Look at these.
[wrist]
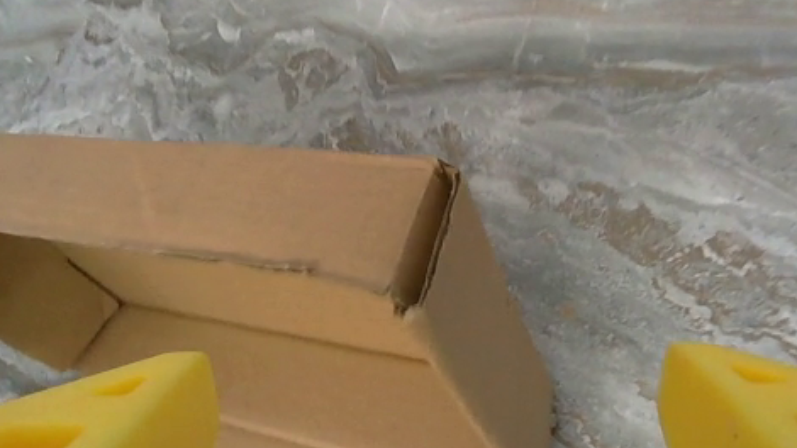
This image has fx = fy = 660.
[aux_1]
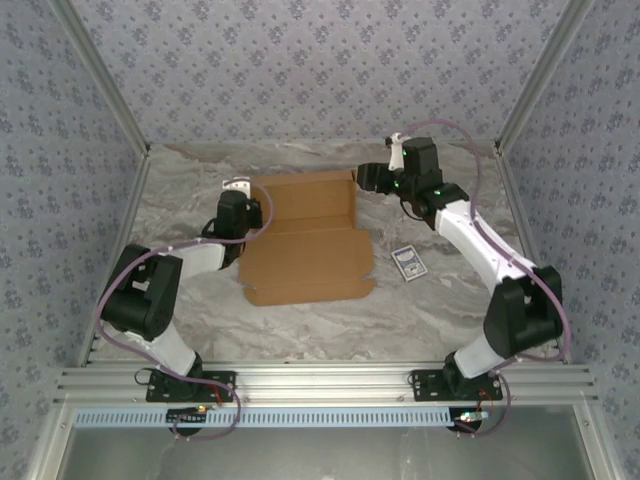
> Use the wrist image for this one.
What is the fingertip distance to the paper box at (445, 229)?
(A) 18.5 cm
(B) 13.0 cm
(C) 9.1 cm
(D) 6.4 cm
C
